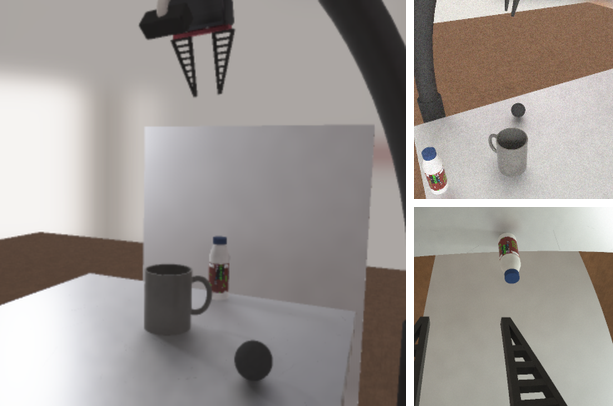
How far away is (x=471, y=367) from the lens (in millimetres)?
678

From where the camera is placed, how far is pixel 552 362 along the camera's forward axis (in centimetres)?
70.6

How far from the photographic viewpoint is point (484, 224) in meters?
0.499

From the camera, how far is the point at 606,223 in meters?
0.521

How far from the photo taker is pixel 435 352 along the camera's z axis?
0.697 metres

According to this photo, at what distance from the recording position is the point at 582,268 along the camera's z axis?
3.196 feet

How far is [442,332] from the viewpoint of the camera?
744mm

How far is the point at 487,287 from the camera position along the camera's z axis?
879 mm
